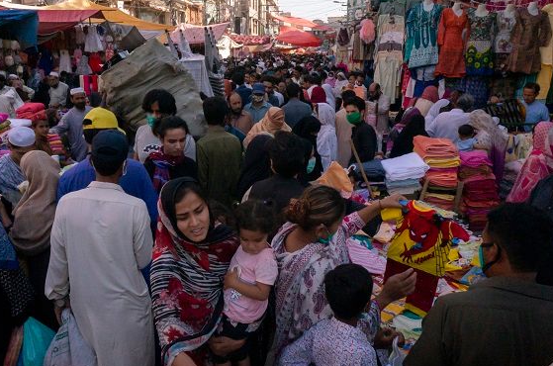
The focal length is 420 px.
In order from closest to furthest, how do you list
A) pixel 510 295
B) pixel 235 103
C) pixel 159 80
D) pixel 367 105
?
pixel 510 295 < pixel 159 80 < pixel 235 103 < pixel 367 105

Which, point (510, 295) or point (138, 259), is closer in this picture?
point (510, 295)

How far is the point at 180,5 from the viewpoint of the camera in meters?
34.3

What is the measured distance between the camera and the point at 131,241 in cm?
216

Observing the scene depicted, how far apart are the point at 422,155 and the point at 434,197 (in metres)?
0.46

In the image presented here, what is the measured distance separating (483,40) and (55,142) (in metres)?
6.35

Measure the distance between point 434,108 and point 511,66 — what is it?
1.29 m

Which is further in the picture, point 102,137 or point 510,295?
point 102,137

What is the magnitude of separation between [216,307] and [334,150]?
3619 mm

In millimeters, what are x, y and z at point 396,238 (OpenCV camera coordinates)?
(730, 341, 2578)

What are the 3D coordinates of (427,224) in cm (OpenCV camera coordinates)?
(89, 24, 249)

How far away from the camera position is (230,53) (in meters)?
34.3

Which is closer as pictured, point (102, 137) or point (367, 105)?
point (102, 137)

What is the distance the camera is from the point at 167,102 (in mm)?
3899

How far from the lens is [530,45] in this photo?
649cm

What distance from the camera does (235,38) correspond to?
35.0m

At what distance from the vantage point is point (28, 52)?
9.76 metres

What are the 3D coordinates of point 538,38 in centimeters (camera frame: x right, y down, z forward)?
(398, -220, 647)

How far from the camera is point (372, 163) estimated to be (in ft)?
14.5

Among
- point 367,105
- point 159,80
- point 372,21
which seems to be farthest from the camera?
point 372,21

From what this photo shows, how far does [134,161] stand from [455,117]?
466 cm

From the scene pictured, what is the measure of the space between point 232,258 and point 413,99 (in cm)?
686

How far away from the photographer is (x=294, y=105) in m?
6.10
